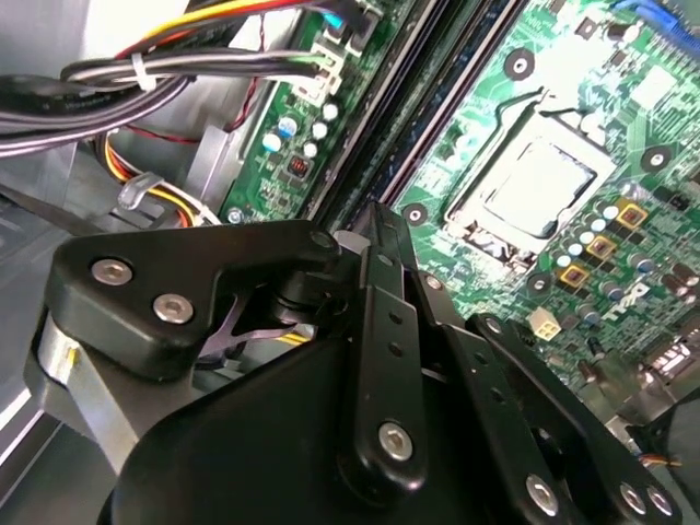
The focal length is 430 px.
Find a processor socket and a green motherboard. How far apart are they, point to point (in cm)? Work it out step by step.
Processor socket: at (540, 168), depth ≈ 18.5 cm
Green motherboard: at (302, 128), depth ≈ 18.4 cm
Gap across the image ≈ 10.4 cm
Depth gap = 18.5 − 18.4 = 0.1 cm
Straight-line distance = √(gap across the image² + depth gap²) = √(10.4² + 0.1²) = 10.4 cm
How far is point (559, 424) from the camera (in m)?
0.095
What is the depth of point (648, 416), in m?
0.220
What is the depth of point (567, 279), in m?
0.210
